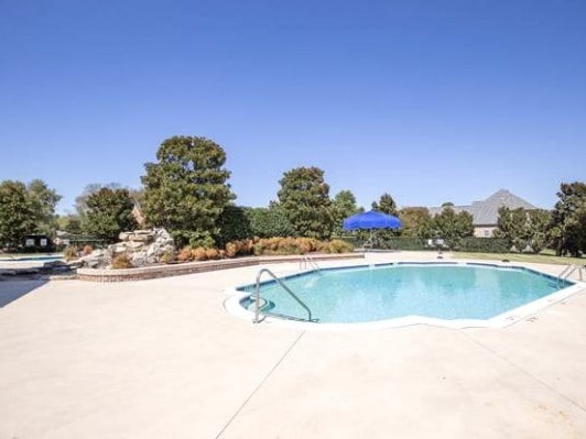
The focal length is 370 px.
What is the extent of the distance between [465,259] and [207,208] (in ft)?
53.4

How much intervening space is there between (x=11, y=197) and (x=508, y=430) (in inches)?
1359

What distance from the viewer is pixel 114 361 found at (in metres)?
4.84

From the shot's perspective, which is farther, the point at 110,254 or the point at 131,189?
the point at 131,189

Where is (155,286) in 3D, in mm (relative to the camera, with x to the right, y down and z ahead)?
(-4410, 2160, 11823)

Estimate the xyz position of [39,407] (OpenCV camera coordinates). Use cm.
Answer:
(-243, 180, 351)

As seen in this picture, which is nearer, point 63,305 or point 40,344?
point 40,344

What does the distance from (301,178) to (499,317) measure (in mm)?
20292

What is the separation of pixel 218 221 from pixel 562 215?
26781mm

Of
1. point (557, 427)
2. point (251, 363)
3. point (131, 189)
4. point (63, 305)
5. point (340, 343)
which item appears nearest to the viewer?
point (557, 427)

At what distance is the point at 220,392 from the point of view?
3883 millimetres

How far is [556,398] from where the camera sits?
368 centimetres

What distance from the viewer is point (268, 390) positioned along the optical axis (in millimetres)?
3927

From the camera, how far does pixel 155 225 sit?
19.4 metres

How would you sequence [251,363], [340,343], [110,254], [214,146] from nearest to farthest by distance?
[251,363] < [340,343] < [110,254] < [214,146]

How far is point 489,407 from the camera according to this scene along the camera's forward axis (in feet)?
11.5

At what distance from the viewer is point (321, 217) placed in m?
26.1

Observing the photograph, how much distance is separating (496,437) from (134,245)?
16.1 meters

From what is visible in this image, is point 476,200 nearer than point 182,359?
No

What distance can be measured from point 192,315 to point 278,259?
12943mm

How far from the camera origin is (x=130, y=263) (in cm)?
1403

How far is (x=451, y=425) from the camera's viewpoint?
3166mm

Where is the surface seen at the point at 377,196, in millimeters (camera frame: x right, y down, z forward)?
(8125, -2232, 35525)
